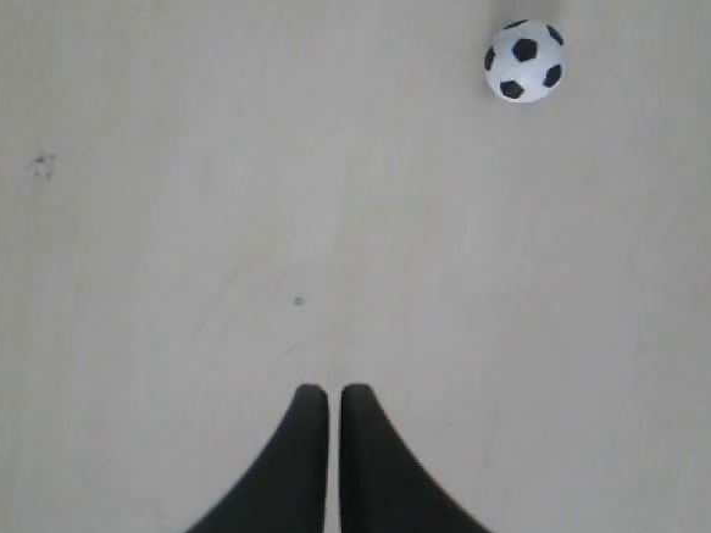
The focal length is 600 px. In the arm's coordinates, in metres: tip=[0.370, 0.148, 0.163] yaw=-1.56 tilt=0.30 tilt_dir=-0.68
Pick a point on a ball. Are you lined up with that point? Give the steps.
Ball: at (525, 55)
Where the gripper would land: (265, 290)
Gap right in the picture: about 0.119 m
Gap up in the picture: about 0.112 m
Picture right, in the arm's axes = (cos(yaw), sin(yaw)) = (cos(-1.56), sin(-1.56)) = (0.011, -1.000)
Picture up, in the arm's axes = (-sin(yaw), cos(yaw)) = (1.000, 0.011)
Move = gap right * picture right + gap up * picture up = 0.119 * (0.011, -1.000) + 0.112 * (1.000, 0.011) = (0.113, -0.118) m
Target = tip + move = (0.370, 0.148) + (0.113, -0.118) = (0.483, 0.030) m
Distance to move = sqrt(0.113^2 + (-0.118)^2) = 0.163 m
Lined up (within 0.02 m)? 0.163 >= 0.02, so no
